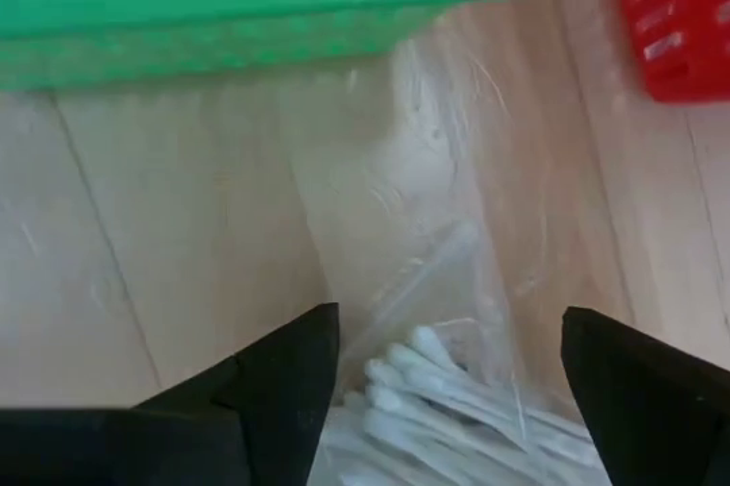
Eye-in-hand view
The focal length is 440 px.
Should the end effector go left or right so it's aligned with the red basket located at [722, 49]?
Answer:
Right
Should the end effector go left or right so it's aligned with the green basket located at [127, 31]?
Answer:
Left
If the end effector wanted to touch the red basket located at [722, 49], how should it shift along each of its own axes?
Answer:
5.7 cm to the right; 6.2 cm up; 0.7 cm forward
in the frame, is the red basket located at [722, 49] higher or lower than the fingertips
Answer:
Higher
